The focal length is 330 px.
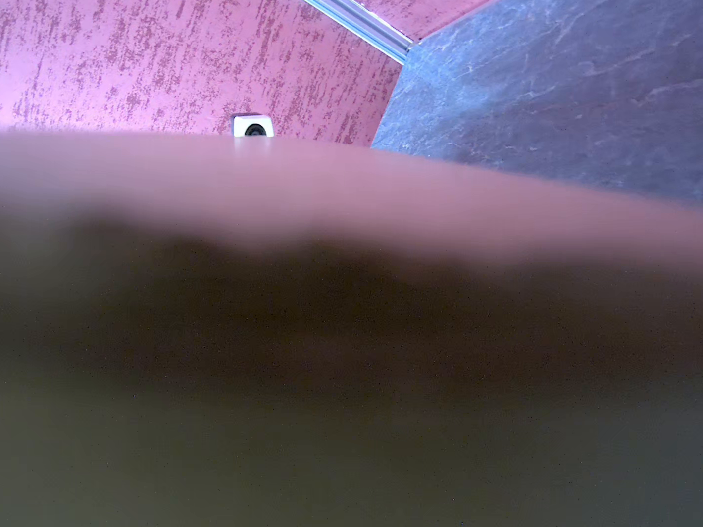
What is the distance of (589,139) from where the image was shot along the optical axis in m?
0.323

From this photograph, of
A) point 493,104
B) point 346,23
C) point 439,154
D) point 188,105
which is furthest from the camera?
point 346,23

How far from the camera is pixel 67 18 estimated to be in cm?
52.4

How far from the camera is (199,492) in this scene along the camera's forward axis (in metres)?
0.053

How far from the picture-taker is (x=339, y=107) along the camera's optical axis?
2.468ft

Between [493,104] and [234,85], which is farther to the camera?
[234,85]

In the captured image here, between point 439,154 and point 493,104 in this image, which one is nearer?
point 493,104

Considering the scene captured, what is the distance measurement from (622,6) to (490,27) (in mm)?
192

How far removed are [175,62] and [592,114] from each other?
0.673 metres

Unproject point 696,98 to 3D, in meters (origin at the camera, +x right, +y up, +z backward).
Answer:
(0.238, 0.109, -0.266)

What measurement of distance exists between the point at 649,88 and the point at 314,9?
0.617m

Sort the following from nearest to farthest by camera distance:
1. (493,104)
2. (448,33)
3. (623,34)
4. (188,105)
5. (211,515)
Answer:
1. (211,515)
2. (623,34)
3. (493,104)
4. (448,33)
5. (188,105)

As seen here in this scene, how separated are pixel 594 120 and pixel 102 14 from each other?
0.770 metres

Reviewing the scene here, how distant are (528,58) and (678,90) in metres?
0.176

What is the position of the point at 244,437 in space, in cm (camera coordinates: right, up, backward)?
(-2.0, -3.1, -6.2)

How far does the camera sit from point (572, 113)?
1.129ft

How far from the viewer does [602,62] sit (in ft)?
1.093

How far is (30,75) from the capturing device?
0.524 metres

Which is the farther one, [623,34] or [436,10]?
[436,10]

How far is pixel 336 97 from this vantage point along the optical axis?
2.438 ft

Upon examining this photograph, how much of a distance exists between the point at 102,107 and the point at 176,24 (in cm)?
20.8

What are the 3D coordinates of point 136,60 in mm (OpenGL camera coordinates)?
(-415, 368, -581)

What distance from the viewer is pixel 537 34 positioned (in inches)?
16.29
